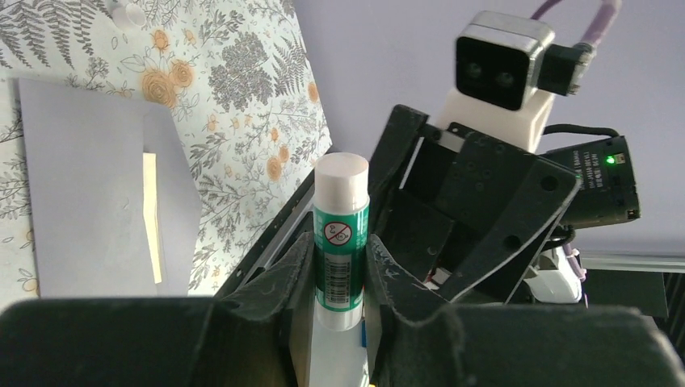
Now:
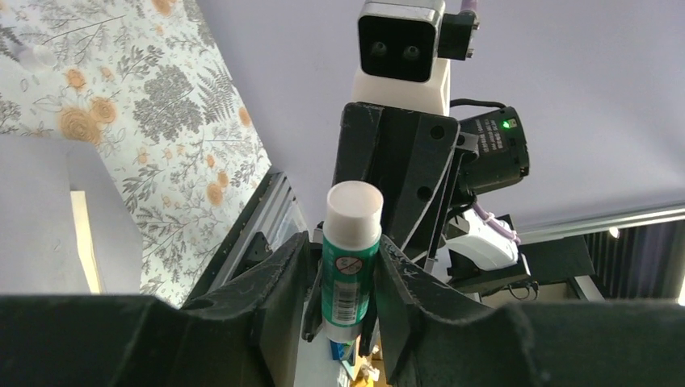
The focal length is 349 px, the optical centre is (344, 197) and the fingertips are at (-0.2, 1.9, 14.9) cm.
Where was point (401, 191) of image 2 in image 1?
[487, 234]
